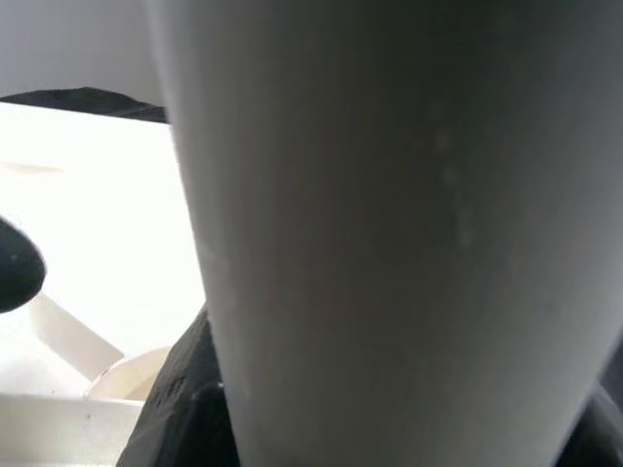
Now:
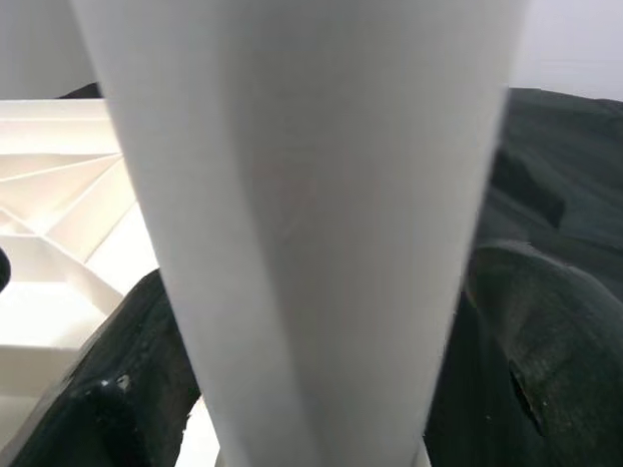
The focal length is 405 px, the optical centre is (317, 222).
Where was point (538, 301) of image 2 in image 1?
out of view
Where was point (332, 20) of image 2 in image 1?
out of view
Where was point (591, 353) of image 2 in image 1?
out of view
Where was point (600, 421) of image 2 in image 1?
out of view
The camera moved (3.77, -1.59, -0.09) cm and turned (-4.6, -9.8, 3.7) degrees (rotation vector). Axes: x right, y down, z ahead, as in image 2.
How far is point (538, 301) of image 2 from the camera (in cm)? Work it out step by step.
Match in image 1: out of view, so can't triangulate
Estimated depth ≈ 6.2 cm
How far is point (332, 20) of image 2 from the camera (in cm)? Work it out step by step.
Match in image 1: out of view, so can't triangulate
Estimated depth ≈ 3.2 cm
